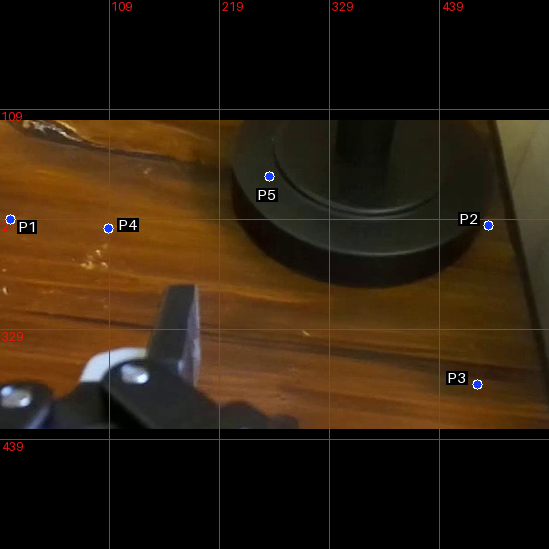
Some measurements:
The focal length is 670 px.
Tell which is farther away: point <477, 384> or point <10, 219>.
Point <10, 219>

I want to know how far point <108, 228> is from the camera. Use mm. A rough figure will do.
365 millimetres

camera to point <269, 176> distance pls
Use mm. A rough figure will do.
361 millimetres

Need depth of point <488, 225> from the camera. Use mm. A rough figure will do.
377 millimetres

